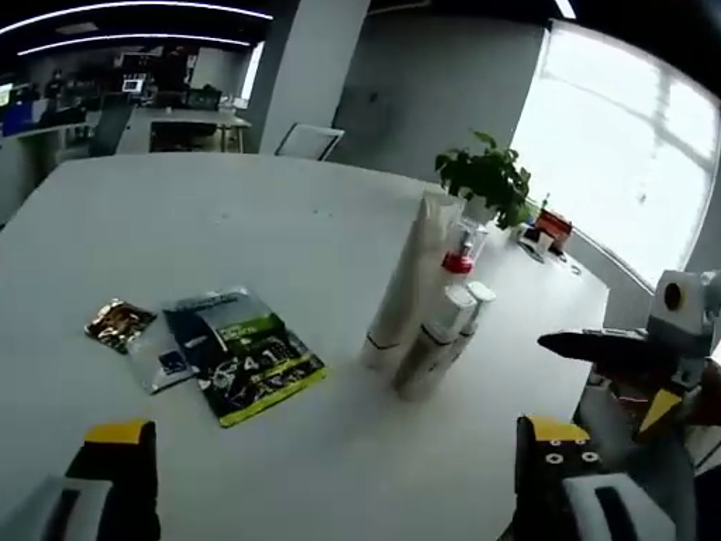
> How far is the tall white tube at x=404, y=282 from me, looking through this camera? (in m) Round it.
0.25 m
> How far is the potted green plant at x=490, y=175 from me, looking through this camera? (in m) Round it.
0.90 m
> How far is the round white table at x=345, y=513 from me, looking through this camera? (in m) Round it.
0.16 m
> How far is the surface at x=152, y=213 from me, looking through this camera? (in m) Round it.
0.44 m
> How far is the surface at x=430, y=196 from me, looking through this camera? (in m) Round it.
0.22 m
